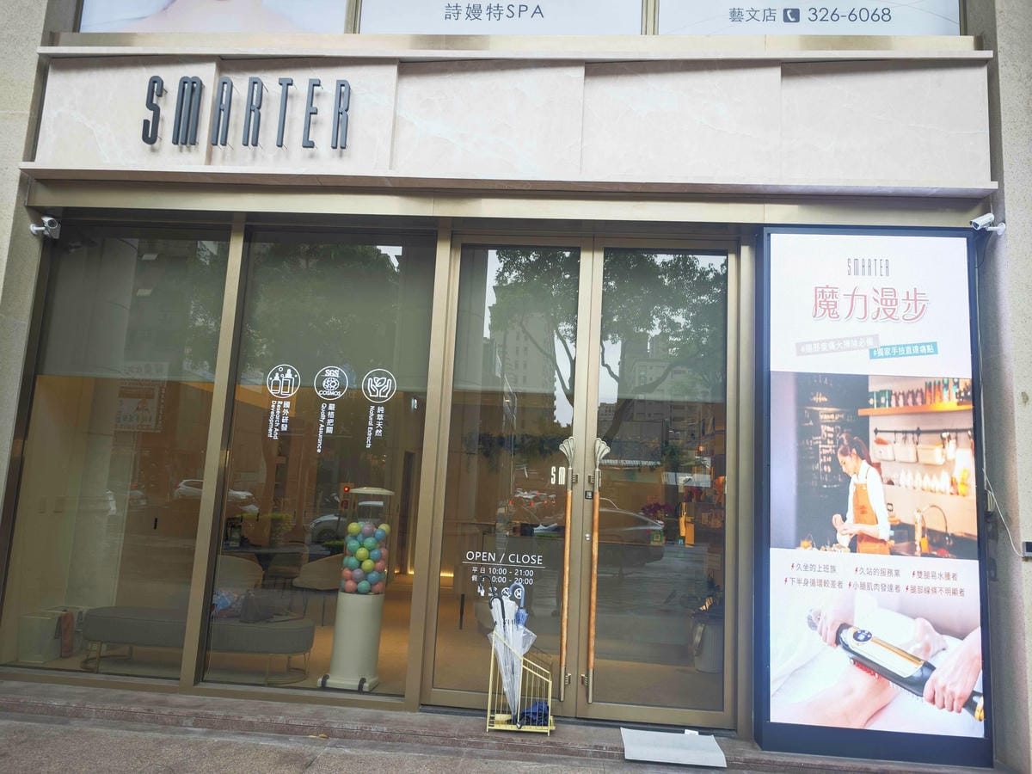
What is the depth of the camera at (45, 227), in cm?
449.0
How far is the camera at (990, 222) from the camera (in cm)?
397.2
